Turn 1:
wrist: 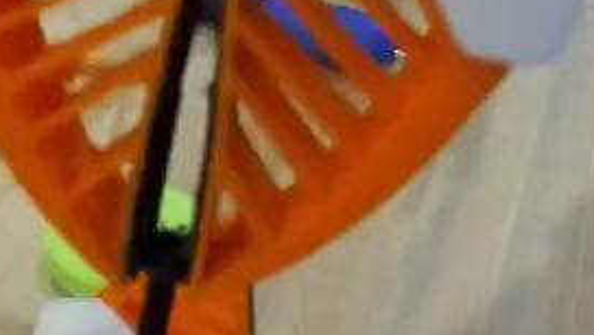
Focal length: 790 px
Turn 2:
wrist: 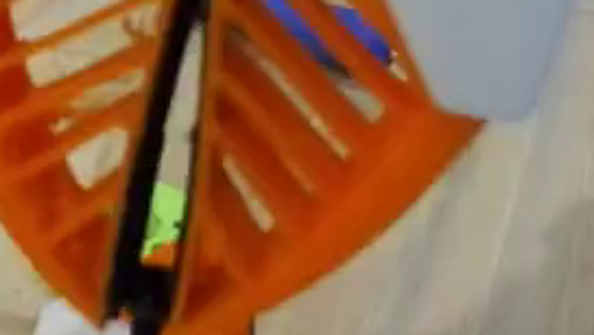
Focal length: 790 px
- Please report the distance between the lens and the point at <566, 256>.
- Around 460 mm.
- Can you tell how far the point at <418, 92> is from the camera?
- Around 111 mm.
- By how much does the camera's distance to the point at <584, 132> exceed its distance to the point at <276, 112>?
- Around 476 mm.
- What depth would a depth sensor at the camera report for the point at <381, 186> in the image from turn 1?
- Around 125 mm.
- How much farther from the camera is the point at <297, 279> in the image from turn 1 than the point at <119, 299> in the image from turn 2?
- 284 mm.
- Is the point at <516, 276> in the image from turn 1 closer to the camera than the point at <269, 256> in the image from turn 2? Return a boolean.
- False
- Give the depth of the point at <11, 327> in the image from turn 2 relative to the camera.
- Around 373 mm.
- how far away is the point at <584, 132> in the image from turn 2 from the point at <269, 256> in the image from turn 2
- Around 499 mm.
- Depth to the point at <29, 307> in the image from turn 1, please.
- Around 390 mm.
